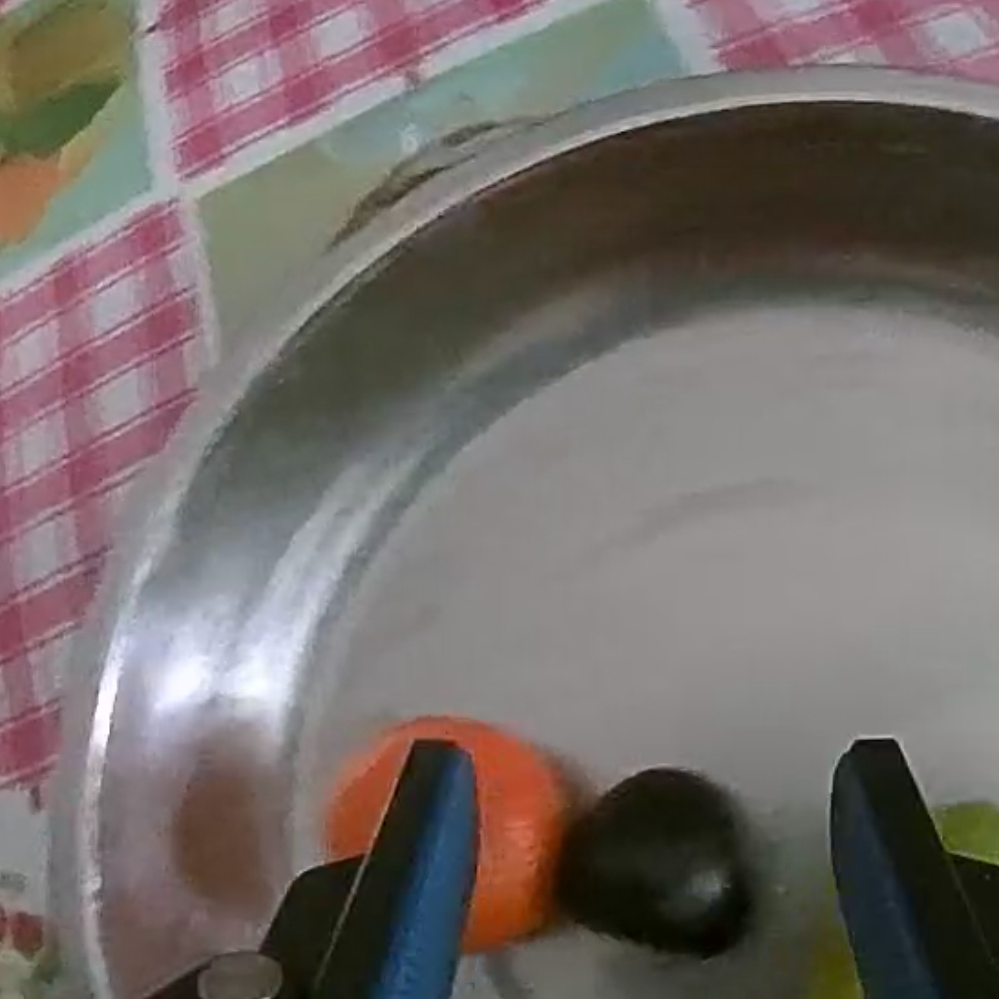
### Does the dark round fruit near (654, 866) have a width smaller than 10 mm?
No

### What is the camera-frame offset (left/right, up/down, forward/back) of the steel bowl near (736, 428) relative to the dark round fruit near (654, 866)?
Right by 14 mm, then up by 62 mm, then forward by 43 mm

